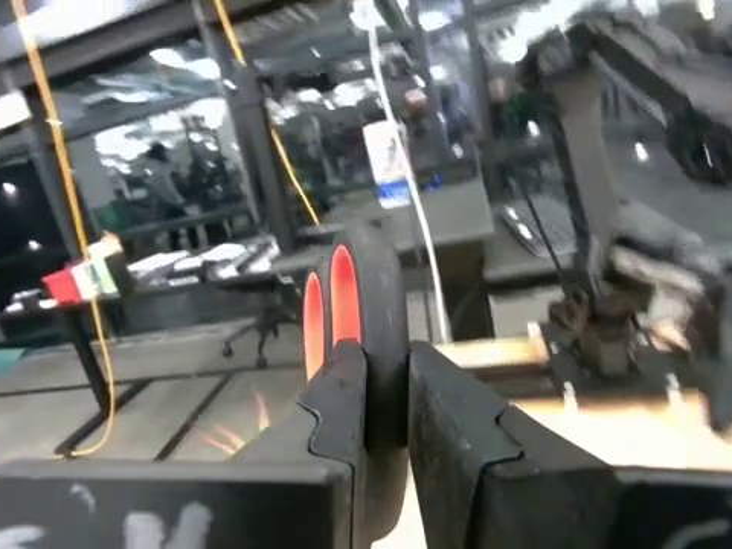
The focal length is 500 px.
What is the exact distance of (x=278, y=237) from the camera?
106.4cm

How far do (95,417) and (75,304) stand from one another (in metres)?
0.922

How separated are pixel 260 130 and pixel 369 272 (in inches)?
37.99

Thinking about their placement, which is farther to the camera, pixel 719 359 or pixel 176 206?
pixel 176 206

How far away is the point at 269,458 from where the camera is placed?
0.059 metres

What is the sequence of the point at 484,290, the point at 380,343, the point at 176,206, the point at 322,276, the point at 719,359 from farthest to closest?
the point at 176,206
the point at 484,290
the point at 719,359
the point at 322,276
the point at 380,343

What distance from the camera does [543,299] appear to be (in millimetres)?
911

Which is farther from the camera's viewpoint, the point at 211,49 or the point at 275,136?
the point at 211,49

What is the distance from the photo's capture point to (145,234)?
11.786ft

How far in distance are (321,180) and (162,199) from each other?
120.8 cm

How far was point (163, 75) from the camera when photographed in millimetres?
3312

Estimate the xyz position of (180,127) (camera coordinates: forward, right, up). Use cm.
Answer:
(339.5, -131.3, 104.1)

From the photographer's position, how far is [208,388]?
109.40 inches

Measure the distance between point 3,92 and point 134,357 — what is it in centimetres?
203.5

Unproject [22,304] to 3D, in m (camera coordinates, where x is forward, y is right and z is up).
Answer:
(2.161, -1.605, -0.138)

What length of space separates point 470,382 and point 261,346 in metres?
3.182

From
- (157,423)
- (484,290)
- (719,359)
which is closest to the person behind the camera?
(719,359)

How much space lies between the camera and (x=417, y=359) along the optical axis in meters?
0.095

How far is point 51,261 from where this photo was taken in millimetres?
3514

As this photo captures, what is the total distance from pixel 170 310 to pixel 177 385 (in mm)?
931

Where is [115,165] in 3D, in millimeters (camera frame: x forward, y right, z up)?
(3477, -1842, 801)

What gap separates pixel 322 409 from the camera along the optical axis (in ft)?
0.235

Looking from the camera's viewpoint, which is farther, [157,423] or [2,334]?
[2,334]
